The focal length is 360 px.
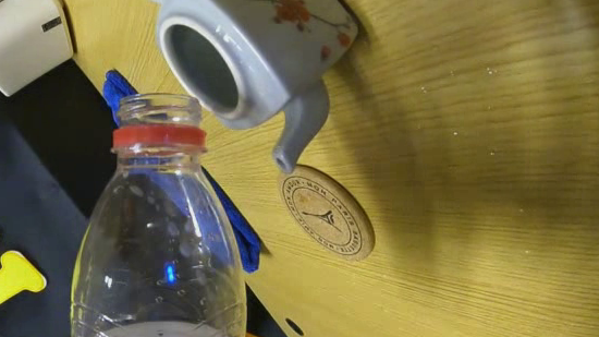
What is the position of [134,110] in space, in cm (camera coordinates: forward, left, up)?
(8.6, 4.4, 1.9)

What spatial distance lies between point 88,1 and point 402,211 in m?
0.48

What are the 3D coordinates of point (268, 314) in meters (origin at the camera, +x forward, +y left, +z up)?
(0.773, 0.052, -0.397)

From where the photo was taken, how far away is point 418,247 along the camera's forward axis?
275 mm

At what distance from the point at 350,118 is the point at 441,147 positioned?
0.07 metres

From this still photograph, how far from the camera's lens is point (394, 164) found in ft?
0.78

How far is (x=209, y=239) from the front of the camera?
0.09 m

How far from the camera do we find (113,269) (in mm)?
76

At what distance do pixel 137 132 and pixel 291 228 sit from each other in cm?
37.2

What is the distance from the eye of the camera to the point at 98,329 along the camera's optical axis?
0.07 m

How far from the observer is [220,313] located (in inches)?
3.43

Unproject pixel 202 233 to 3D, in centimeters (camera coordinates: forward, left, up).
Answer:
(8.9, 2.6, -2.0)

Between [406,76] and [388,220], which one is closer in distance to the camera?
[406,76]

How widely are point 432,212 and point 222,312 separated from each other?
193 mm

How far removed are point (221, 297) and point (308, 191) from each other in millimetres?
259

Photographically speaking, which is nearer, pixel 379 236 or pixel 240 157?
pixel 379 236

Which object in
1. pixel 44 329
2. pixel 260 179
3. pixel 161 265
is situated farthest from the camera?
pixel 44 329

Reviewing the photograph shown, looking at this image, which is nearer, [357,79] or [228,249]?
[228,249]

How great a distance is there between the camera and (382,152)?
0.24 meters

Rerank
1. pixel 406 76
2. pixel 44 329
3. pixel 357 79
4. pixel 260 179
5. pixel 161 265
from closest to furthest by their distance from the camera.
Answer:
pixel 161 265, pixel 406 76, pixel 357 79, pixel 260 179, pixel 44 329

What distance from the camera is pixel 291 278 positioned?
0.56 metres

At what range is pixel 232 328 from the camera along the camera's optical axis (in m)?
0.09

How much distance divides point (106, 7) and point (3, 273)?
57.0 cm
